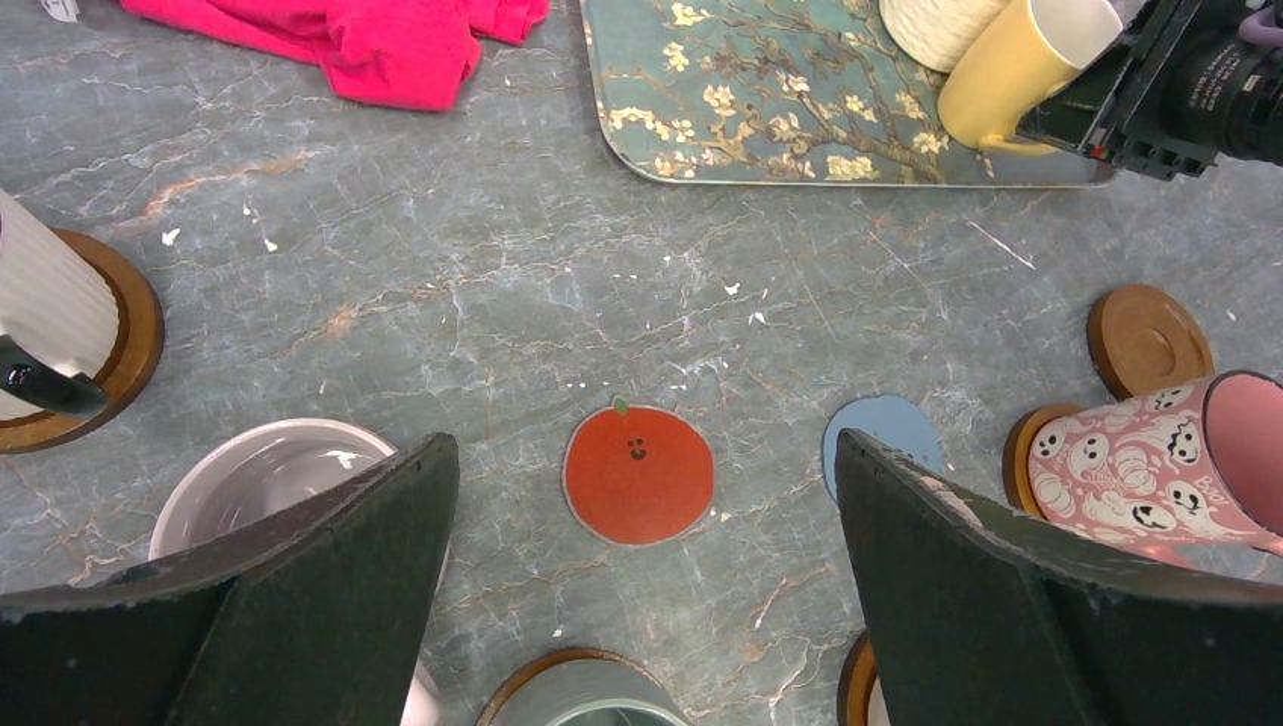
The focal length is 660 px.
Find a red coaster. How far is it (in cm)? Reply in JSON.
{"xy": [639, 457], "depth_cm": 37.0}
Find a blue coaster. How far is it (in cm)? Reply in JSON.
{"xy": [884, 416], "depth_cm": 42.0}
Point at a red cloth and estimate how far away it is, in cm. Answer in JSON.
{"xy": [394, 49], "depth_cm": 36.6}
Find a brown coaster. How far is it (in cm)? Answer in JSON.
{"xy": [38, 431], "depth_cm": 28.8}
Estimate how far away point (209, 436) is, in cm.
31.7
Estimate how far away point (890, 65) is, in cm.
51.1
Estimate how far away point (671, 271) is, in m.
0.41
